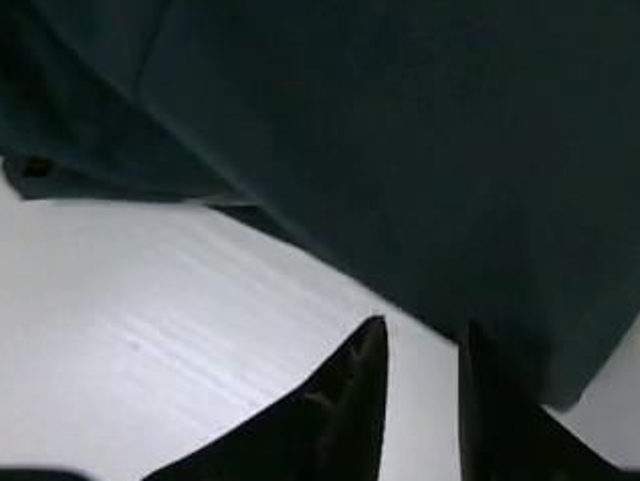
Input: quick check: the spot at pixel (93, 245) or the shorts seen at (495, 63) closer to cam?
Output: the shorts seen at (495, 63)
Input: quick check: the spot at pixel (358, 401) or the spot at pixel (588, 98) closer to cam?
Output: the spot at pixel (358, 401)
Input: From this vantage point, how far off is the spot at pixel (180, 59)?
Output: roughly 20.7 centimeters
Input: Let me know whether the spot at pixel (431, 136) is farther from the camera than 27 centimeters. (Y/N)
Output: N
